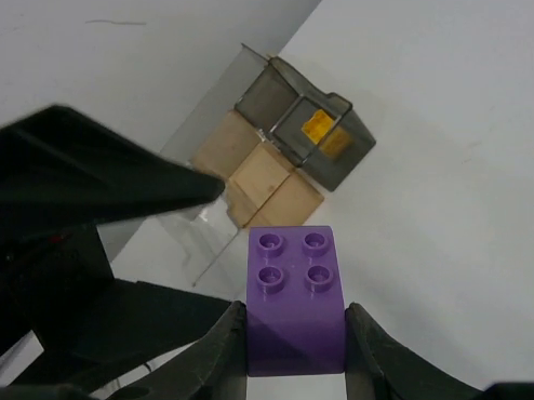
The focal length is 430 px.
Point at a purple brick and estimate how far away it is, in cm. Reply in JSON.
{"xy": [296, 327], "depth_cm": 12.9}
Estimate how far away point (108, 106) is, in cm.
60.9
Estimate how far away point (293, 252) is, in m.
0.15
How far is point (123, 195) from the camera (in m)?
0.15
